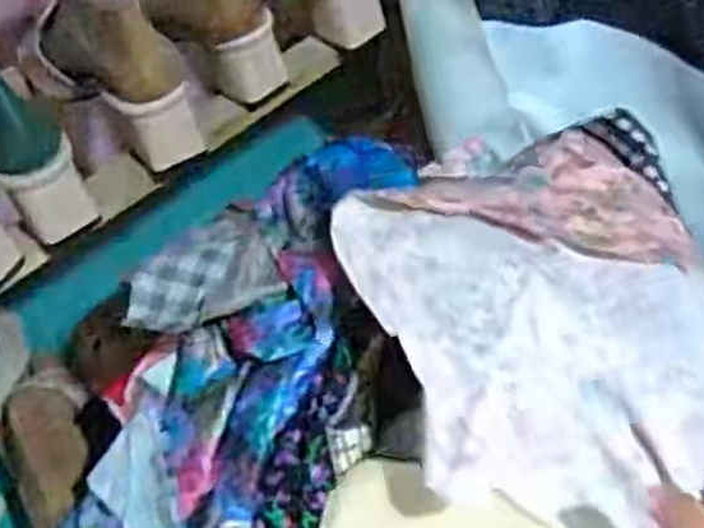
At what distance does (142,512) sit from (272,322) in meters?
0.161

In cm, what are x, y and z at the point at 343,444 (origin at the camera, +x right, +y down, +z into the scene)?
(-0.5, 11.4, 59.4)

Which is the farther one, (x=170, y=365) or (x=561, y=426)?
(x=170, y=365)

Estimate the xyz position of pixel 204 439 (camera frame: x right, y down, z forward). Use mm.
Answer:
(-95, 113, 609)

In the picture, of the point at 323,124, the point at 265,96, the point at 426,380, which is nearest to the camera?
the point at 426,380

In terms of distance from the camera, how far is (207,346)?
2.040ft

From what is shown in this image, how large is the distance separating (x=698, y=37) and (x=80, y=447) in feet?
2.047

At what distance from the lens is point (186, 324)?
23.87 inches

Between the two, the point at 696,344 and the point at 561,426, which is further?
the point at 696,344

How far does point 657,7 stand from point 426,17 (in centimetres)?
21.6

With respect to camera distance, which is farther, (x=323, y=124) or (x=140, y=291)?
(x=323, y=124)

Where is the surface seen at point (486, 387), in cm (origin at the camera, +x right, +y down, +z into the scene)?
(7.4, 6.8, 51.5)

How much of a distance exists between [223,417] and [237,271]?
0.096m

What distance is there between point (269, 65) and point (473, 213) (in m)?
0.245

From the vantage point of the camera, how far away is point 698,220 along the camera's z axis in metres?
0.916

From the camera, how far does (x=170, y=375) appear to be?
0.638 meters

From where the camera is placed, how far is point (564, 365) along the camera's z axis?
51.2 centimetres

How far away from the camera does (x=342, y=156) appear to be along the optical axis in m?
0.655

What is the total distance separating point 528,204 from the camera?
64.5 centimetres

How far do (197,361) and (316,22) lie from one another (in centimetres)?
32.2

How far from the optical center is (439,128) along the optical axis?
815 mm

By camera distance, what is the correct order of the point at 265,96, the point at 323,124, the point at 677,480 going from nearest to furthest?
1. the point at 677,480
2. the point at 265,96
3. the point at 323,124

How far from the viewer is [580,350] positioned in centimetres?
51.7
